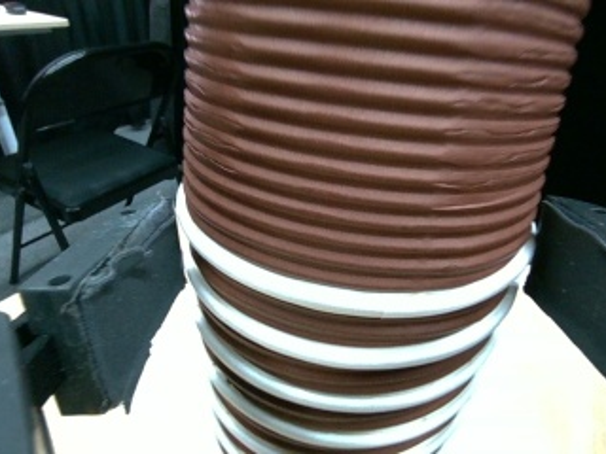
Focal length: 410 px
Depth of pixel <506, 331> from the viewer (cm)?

It's 42.1 cm away.

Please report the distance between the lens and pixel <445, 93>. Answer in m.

About 0.053 m.

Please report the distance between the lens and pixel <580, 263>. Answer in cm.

It's about 8.1 cm away.

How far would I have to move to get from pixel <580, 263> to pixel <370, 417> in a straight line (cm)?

I get 5.3 cm.

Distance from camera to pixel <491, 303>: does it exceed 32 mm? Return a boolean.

True

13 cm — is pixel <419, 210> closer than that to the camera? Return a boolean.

True

